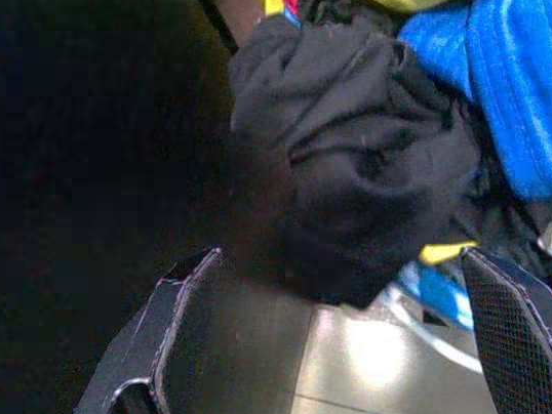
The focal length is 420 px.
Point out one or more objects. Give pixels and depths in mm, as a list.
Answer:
- black cloth (357, 160): 170 mm

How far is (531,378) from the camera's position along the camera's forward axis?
72 millimetres

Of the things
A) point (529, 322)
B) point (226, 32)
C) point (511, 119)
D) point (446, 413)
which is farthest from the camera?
point (446, 413)

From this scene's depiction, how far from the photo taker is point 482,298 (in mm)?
95

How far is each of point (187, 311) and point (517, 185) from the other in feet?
0.422

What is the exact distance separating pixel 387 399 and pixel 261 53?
59.5 cm

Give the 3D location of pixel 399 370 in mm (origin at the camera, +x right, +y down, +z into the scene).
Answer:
(192, 253, 626)

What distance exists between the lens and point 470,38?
15.7 centimetres

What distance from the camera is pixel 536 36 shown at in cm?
14.0

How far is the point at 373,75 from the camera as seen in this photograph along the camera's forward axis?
158mm

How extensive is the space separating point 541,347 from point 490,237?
0.141 m

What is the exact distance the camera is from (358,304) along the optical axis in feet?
0.620

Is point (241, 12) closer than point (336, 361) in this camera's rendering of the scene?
Yes

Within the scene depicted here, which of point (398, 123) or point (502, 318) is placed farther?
point (398, 123)

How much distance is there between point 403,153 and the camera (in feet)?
0.555

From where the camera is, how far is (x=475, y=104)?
0.162 m

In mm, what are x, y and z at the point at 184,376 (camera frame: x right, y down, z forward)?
(-18, 33, 79)
